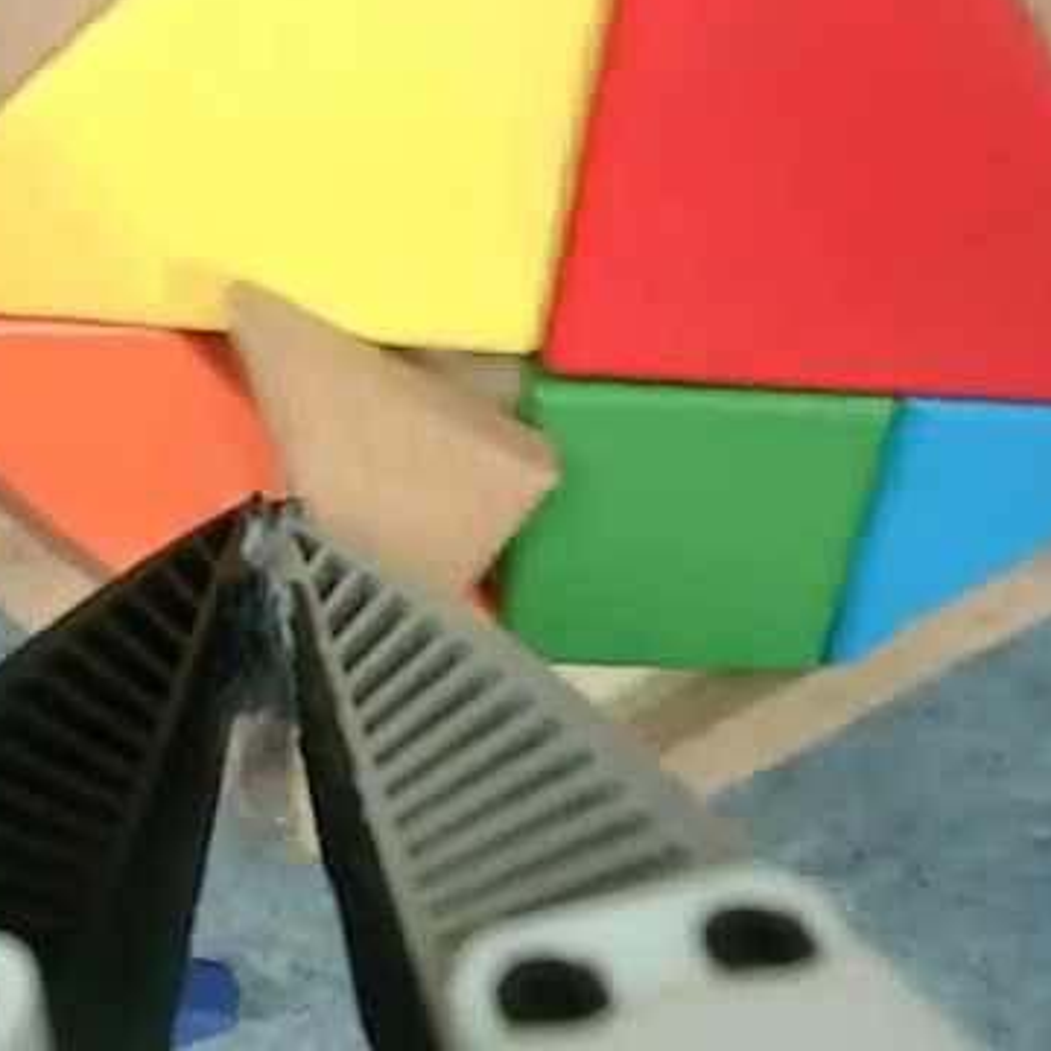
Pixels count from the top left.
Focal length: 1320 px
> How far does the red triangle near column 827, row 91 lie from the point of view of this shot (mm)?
111 mm.
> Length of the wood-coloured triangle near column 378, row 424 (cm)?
3.0 cm.
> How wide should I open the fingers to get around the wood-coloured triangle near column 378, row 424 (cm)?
1.8 cm.
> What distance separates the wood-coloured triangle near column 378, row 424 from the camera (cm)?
12.4 cm.
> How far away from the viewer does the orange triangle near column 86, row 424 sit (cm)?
13.3 cm.
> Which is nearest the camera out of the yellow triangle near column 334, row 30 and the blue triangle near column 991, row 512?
The yellow triangle.
